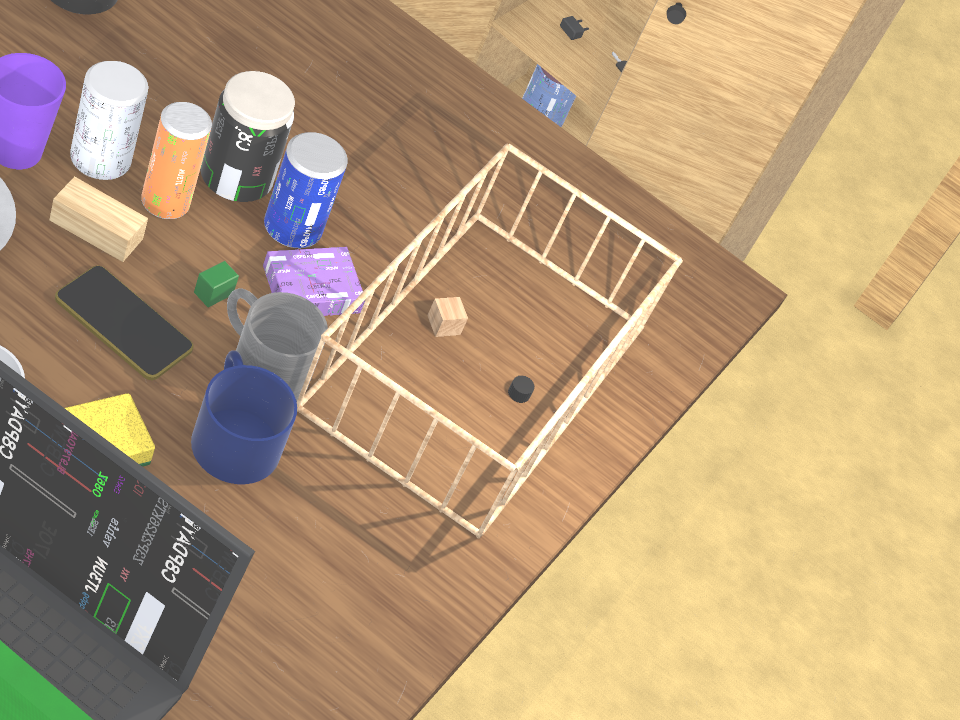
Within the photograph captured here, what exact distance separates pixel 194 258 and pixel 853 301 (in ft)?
5.047

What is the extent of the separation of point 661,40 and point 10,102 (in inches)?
42.09

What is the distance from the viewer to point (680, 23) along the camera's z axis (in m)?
2.696

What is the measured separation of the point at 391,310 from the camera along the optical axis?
2089 mm

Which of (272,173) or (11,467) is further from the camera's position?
(272,173)

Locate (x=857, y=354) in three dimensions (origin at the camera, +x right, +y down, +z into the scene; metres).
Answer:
(0.627, -0.009, 3.203)

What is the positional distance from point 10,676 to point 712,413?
183.3 centimetres

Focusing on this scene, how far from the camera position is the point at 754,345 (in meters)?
3.145

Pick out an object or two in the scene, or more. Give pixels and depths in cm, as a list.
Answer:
- block (98, 219): 200.8 cm
- mug (280, 332): 199.9 cm

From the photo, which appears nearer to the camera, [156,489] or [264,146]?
[156,489]

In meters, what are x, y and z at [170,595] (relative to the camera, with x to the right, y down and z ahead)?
(-0.270, 0.205, 1.680)

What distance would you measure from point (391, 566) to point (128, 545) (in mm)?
313

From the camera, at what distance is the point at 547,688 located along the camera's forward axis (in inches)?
103.52

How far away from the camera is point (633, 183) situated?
7.661 ft

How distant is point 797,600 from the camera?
2.850 metres

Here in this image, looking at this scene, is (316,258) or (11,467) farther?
(316,258)

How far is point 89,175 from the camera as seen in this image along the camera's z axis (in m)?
2.079

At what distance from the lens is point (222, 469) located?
1885 millimetres
